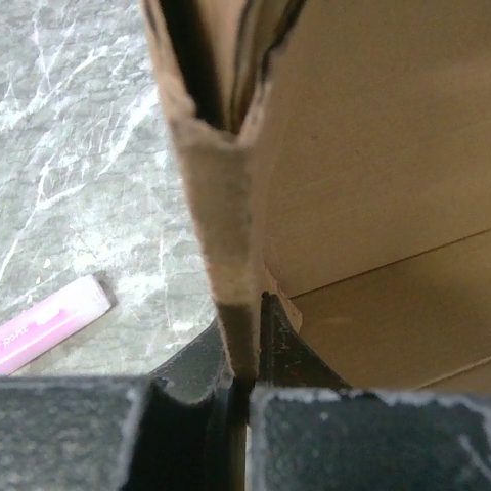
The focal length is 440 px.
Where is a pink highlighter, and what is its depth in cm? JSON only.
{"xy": [77, 306], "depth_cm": 22.5}
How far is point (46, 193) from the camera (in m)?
0.258
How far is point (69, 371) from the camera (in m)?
0.228
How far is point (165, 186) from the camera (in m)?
0.255
